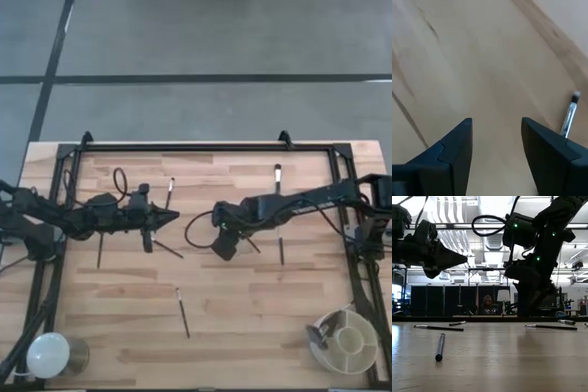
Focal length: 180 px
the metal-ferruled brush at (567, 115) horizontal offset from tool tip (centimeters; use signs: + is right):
+5.3
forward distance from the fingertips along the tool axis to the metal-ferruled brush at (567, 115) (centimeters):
2.4
